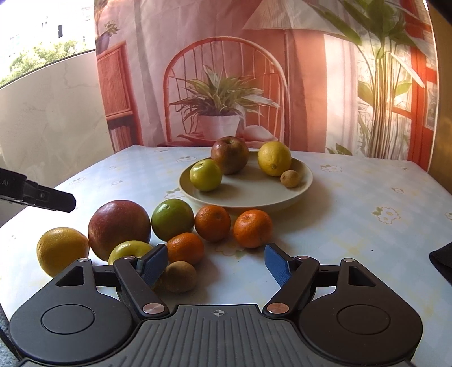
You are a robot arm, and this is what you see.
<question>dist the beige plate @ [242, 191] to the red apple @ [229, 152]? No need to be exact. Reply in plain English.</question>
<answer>Somewhere around 7 cm.</answer>
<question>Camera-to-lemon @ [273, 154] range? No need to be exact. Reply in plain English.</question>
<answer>It's 30 cm away.</answer>
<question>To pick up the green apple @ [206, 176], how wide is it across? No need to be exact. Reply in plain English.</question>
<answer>About 5 cm.</answer>
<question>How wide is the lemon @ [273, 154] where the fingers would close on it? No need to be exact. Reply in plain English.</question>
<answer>5 cm or so.</answer>
